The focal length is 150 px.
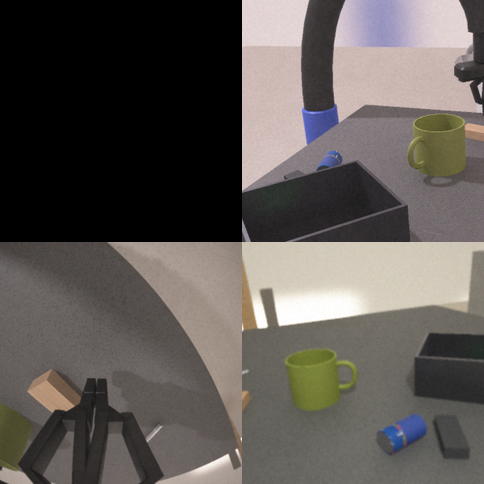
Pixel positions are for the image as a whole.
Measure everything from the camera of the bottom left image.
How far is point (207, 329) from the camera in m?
0.96

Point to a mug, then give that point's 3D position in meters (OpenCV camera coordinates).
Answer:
[2,436], at (-0.163, 0.103, 0.141)

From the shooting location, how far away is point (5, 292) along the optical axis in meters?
0.09

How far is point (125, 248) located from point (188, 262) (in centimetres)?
39.1

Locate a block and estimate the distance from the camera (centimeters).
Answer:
[53, 392], 13.3 centimeters

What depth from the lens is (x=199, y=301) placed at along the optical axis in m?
0.84

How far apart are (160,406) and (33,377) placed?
0.16 meters

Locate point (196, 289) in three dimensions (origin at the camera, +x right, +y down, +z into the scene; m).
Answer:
(0.494, -0.471, 0.796)

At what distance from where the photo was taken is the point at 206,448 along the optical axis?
0.32 meters

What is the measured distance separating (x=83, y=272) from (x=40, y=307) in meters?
0.05

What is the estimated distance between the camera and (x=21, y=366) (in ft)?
0.44

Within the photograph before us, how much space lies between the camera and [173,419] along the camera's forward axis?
201mm

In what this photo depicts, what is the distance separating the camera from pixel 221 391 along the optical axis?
1.39 meters

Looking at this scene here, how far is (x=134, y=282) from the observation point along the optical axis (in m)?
0.10

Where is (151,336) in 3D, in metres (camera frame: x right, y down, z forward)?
(0.026, -0.022, 0.124)
